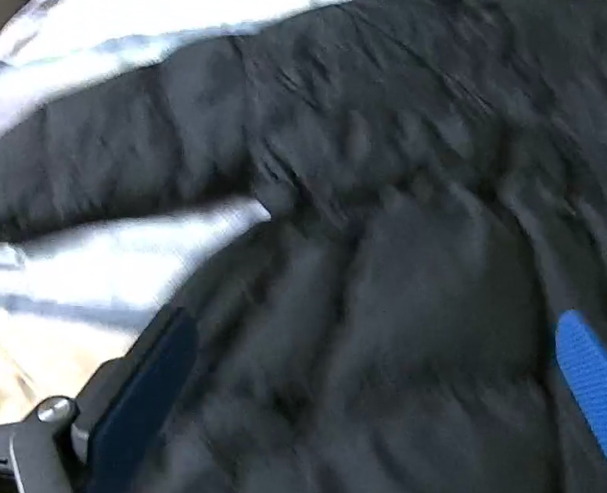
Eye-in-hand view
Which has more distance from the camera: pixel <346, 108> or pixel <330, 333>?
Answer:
Pixel <346, 108>
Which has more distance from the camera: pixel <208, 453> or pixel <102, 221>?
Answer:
Pixel <102, 221>
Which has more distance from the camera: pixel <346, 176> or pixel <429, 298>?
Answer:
Pixel <346, 176>
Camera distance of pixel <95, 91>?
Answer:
Approx. 471 mm
